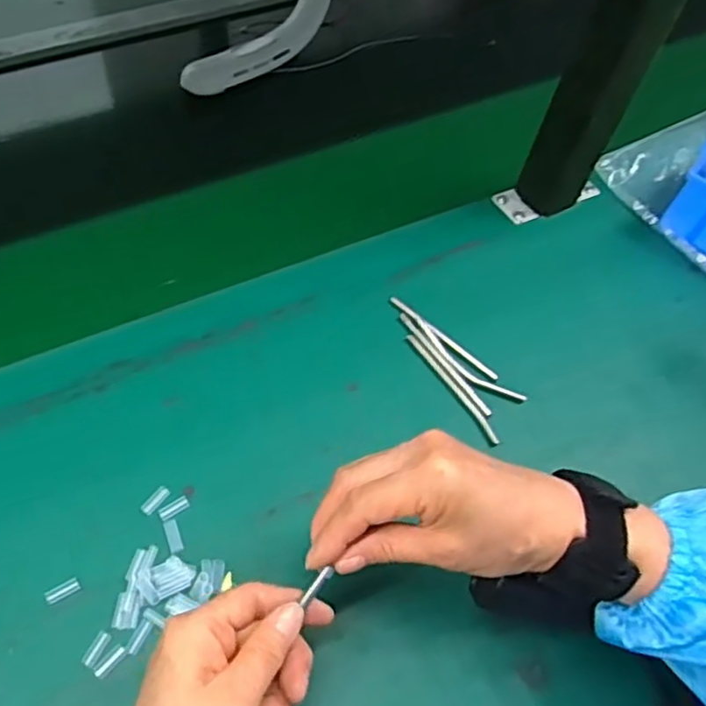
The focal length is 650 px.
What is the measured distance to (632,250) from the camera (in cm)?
61.7

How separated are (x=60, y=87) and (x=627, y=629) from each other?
1.846 meters

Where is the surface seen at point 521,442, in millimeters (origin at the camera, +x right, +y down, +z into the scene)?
(120, 65, 492)

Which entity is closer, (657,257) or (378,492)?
(378,492)

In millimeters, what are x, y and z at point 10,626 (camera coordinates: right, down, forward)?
(-207, 166, 378)

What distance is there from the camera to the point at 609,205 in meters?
0.642

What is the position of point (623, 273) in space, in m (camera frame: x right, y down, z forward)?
(0.234, -0.070, 0.602)

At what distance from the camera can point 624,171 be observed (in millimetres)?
661

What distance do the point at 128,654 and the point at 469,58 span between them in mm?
757

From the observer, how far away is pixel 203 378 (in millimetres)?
491

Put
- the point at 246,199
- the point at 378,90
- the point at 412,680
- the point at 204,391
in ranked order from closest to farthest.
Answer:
the point at 412,680 → the point at 204,391 → the point at 246,199 → the point at 378,90

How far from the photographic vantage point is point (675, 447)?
0.537m

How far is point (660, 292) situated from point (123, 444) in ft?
1.527

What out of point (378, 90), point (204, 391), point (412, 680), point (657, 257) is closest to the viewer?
point (412, 680)

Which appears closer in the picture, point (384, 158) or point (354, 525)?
point (354, 525)

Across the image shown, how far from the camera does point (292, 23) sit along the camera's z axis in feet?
2.399

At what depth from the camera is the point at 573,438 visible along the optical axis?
51.2 centimetres

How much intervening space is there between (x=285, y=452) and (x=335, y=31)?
571 mm

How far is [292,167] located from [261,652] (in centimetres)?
50.5

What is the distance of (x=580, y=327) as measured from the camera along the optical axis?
0.570 metres

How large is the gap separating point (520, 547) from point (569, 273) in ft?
1.111

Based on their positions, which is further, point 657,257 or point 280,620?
point 657,257

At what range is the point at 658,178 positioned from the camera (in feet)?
2.244
